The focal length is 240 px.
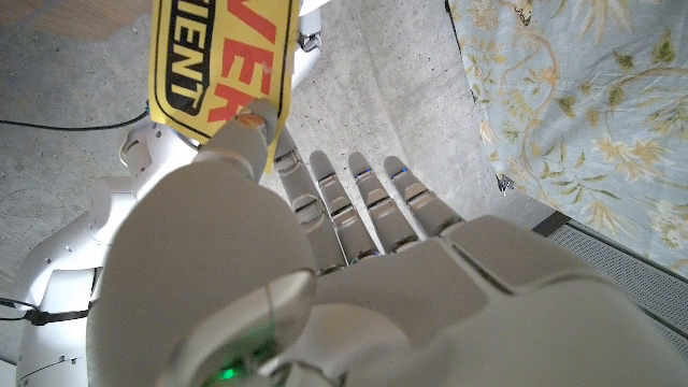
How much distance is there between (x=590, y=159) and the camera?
505 mm

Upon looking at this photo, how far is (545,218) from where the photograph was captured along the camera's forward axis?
1.350m

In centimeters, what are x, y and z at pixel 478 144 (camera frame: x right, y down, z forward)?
(58.7, -21.2, 100.2)

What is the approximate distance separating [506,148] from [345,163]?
51.1 cm

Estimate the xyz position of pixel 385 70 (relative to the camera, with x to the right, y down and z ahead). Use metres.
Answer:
(0.149, -0.380, 0.766)

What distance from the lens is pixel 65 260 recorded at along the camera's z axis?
310 mm

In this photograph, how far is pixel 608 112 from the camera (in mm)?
426

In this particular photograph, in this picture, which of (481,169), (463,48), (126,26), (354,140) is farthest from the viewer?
(481,169)

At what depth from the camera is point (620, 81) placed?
15.28 inches

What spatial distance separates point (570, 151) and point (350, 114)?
1.846 ft

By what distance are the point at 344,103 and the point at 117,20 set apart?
1.809ft

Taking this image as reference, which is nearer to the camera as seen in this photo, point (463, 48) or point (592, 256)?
point (463, 48)

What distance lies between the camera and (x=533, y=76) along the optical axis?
1.745 feet

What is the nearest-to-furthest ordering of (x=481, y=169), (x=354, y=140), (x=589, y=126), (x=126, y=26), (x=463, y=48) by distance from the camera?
(x=589, y=126) < (x=126, y=26) < (x=463, y=48) < (x=354, y=140) < (x=481, y=169)

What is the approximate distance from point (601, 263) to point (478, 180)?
0.664 metres

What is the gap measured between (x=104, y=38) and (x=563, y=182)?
1.129 metres

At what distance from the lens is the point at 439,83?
2.767 feet

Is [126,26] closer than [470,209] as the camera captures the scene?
Yes

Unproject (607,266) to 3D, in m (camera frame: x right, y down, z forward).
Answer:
(1.203, 0.273, 1.071)

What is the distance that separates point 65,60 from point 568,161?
1.164 metres

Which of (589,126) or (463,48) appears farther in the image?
(463,48)

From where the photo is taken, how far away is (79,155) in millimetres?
610

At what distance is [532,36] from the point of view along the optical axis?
1.591 ft
